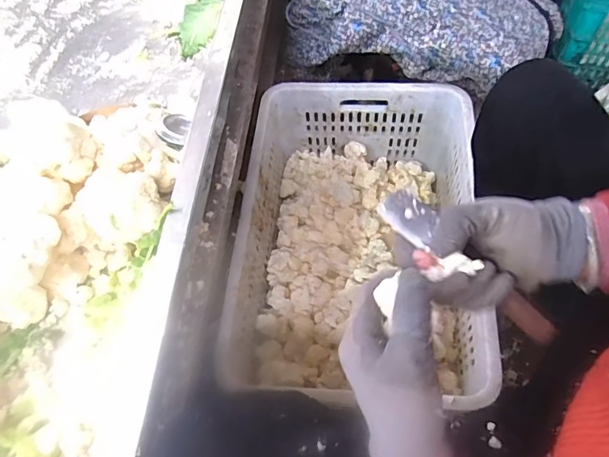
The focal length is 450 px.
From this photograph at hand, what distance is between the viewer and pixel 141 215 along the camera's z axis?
1.667 ft

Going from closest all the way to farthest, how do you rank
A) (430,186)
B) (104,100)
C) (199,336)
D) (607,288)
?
(607,288) < (199,336) < (104,100) < (430,186)

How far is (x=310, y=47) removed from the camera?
0.79 m

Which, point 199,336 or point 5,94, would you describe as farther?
point 5,94

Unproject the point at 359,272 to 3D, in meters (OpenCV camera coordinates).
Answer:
(0.090, 0.072, 0.737)

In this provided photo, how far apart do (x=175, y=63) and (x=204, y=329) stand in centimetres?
42.5

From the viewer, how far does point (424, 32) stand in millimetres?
669

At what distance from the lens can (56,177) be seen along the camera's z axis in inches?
20.33

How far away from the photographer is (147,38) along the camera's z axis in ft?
2.45

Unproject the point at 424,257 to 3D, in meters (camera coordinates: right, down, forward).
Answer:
(0.088, 0.022, 0.330)

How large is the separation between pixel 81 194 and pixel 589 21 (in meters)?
0.96

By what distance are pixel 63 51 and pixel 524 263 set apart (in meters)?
0.78

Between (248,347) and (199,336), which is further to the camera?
(248,347)

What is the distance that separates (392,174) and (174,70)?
1.454 ft

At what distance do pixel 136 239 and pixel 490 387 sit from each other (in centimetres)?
44.6

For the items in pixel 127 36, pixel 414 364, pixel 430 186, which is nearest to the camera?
pixel 414 364

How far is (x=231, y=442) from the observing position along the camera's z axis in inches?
14.25

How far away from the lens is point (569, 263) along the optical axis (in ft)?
1.11

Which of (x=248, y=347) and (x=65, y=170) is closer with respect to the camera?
(x=65, y=170)

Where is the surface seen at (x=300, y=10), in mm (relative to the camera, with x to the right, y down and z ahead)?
(-7, -374, 782)

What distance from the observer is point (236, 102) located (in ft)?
2.10

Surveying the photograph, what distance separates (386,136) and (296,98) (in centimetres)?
19.6

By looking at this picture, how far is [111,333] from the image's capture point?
0.51 metres
